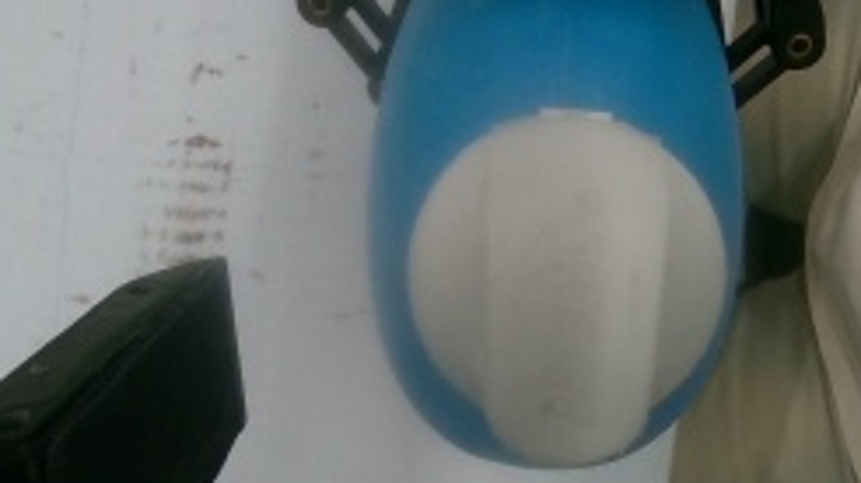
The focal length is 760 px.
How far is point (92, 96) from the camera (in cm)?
35.8
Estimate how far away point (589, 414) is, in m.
0.065
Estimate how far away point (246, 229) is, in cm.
36.1
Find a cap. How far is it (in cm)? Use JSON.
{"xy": [565, 295], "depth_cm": 6.3}
